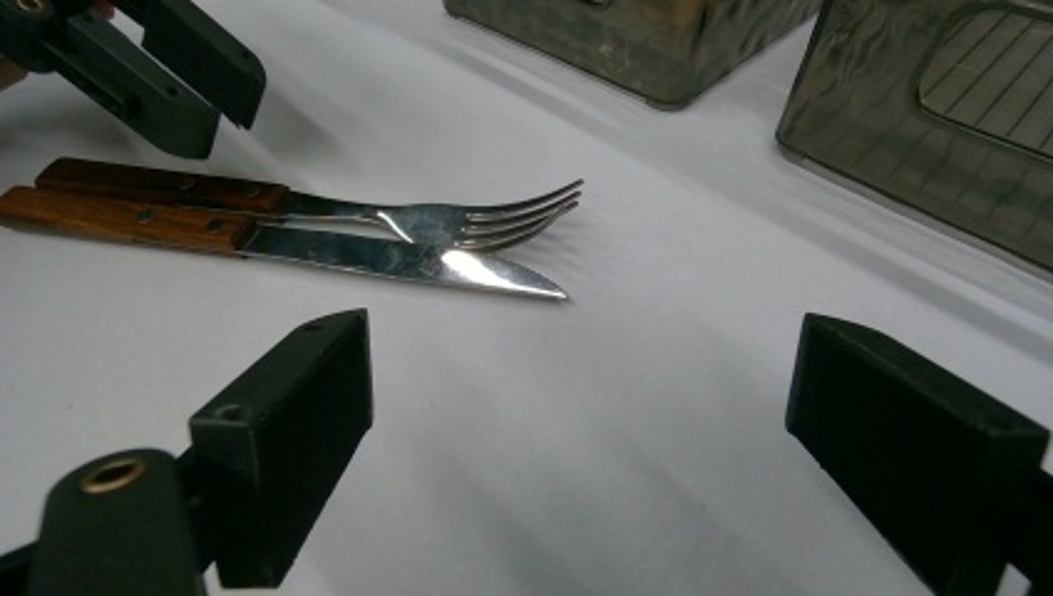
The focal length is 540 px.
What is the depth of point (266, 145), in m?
0.219
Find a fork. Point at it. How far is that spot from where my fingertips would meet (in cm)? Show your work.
Where the fingertips would meet: pixel (568, 329), depth ≈ 11.2 cm
Fork: pixel (435, 224), depth ≈ 17.6 cm
Ahead = object depth − fingertip depth = 17.6 − 11.2 = 6.4 cm
Right of the fingertips ≈ -3.8 cm
Down from the fingertips ≈ -3.0 cm
Straight-line distance = √(ahead² + right² + down²) = √(6.4² + (-3.8)² + (-3.0)²) = 8.0 cm
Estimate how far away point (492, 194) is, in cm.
19.1
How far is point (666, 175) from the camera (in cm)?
19.2
